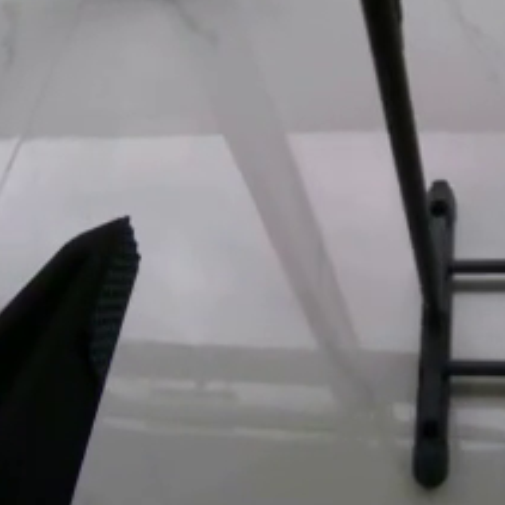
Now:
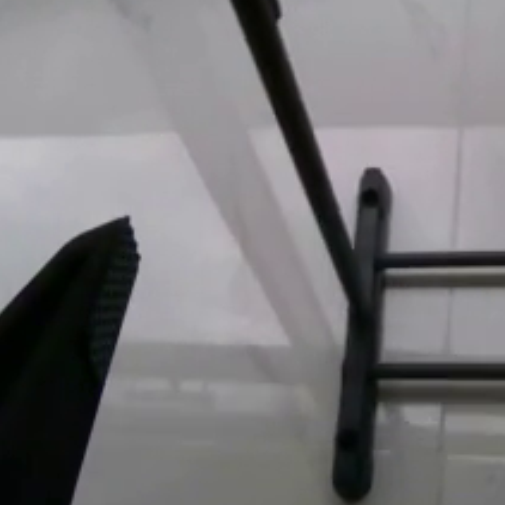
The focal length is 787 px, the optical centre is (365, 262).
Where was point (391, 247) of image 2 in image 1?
[457, 254]
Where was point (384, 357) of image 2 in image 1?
[454, 355]
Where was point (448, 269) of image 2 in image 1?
out of view
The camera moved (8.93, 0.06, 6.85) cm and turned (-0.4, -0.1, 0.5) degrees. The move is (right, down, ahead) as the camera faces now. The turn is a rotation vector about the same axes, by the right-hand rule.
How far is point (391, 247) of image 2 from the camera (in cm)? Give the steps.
Match in image 1: (457, 254)
Lens distortion: small
With the camera's turn undone = (457, 254) rotated by (0.4, 0.1, -0.5) degrees = (458, 248)
Disparity in x = 458 - 391 = 67 px
Pixels from centre = 458 - 365 = 93 px
Depth = (focal length × move right - pixels from centre × move ahead) / disparity = (787 × 8.93 - 93 × 6.85) / 67 = (7027.91 - 637.05) / 67 = 6390.86 / 67 = 95.4 cm
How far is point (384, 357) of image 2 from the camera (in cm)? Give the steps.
Match in image 1: (454, 355)
Lens distortion: small
With the camera's turn undone = (454, 355) rotated by (0.4, 0.1, -0.5) degrees = (456, 349)
Disparity in x = 456 - 384 = 72 px
Pixels from centre = 456 - 365 = 91 px
Depth = (focal length × move right - pixels from centre × move ahead) / disparity = (787 × 8.93 - 91 × 6.85) / 72 = (7027.91 - 623.35) / 72 = 6404.56 / 72 = 89.0 cm
